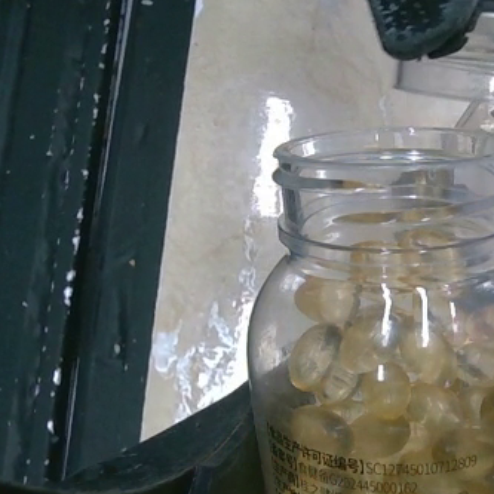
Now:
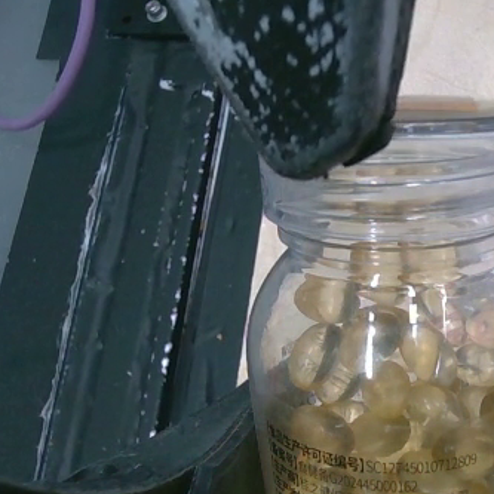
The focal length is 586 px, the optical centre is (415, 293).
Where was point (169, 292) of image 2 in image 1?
[69, 211]
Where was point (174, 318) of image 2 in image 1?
[76, 241]
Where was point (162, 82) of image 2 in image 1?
out of view
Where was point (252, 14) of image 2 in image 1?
moved
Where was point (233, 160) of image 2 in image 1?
[141, 55]
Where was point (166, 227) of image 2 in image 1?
[62, 133]
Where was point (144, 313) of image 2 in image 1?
[40, 235]
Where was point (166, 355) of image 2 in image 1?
[69, 284]
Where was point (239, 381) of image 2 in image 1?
[157, 314]
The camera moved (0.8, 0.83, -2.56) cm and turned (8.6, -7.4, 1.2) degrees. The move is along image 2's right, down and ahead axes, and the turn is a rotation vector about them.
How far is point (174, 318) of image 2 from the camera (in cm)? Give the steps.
Match in image 1: (76, 241)
Lens distortion: small
With the camera's turn undone = (76, 241) rotated by (-8.6, 7.4, -1.2) degrees = (171, 336)
Disparity in y = 336 - 318 = 18 px
Pixels from centre = 336 - 293 = 43 px
Depth = (focal length * move down - pixels from centre * move ahead) / disparity = (586 * 0.83 - 43 * (-2.56)) / 18 = (486.38 - (-110.08)) / 18 = 596.46 / 18 = 33.1 cm
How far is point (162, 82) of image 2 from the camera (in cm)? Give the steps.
Match in image 1: out of view, so can't triangulate
Depth by eye ~ 37.2 cm
